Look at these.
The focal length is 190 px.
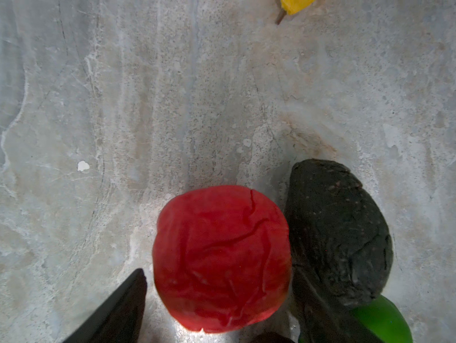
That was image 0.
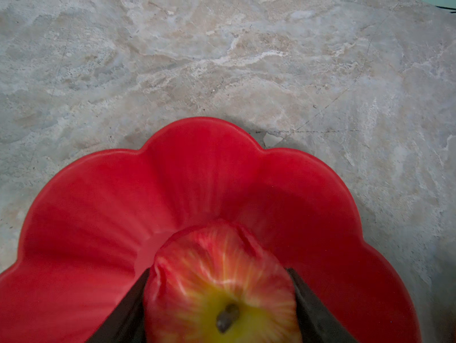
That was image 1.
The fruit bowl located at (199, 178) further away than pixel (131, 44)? no
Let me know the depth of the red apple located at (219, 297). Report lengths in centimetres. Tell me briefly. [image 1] Around 6.8 cm.
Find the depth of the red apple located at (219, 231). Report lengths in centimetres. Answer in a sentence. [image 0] The depth is 8.6 cm.
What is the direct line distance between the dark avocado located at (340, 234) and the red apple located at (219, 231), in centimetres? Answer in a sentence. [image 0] They're about 6.2 cm apart.
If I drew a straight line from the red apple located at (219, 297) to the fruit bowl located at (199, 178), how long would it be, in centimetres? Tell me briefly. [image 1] Around 9.5 cm.
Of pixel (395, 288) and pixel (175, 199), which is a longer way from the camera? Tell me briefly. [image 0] Pixel (395, 288), I'd say.
